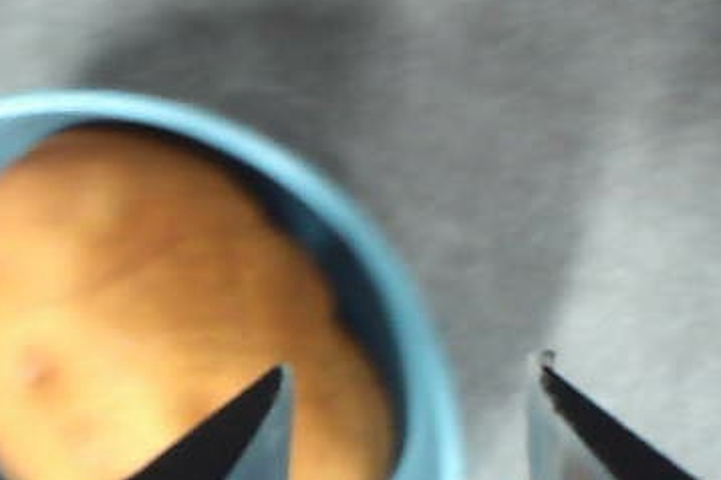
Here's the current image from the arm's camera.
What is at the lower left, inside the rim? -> A brown, potato-like object.
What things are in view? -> A brown potato-like object in a blue round container on a grey surface, with two gripper fingers at the bottom.
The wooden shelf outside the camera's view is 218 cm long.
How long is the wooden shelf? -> The wooden shelf is 218 cm long.
Determine the axial distance between the fingertips and the orange-brown potato located at <123, 319>. Tell me briefly. -> Around 0.8 centimetres to go.
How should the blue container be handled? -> Grip its rim gently and keep it level.
